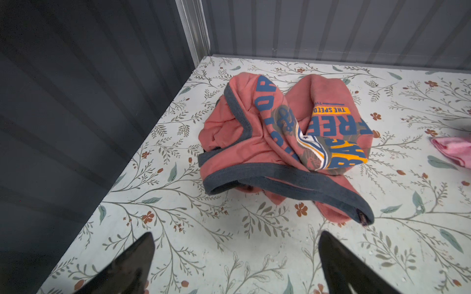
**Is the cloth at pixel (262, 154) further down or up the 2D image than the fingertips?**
up

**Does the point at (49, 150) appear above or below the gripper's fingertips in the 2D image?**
above

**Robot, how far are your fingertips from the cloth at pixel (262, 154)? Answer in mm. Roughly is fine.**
125 millimetres

